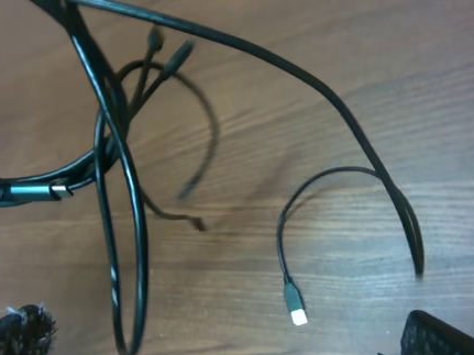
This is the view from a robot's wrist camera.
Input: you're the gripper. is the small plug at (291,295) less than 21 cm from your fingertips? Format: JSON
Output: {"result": false}
